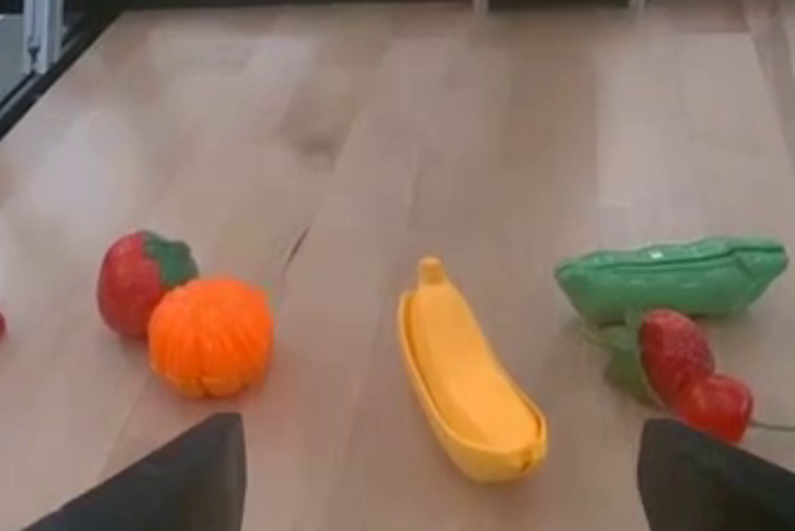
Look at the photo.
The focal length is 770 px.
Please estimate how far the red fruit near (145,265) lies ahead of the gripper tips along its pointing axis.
about 8.9 inches
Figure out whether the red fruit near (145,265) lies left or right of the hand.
left
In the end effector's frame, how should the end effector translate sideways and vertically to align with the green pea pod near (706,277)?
4.9 inches right, then 1.1 inches down
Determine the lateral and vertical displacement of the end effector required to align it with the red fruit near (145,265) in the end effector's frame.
4.2 inches left, then 1.2 inches down
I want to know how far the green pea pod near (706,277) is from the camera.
about 12.1 inches
